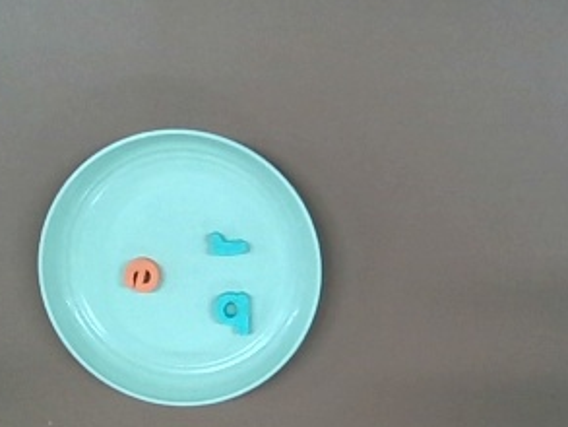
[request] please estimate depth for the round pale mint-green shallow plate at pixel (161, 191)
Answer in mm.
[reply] 533 mm
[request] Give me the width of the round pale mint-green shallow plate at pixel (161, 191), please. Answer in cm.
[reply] 20 cm
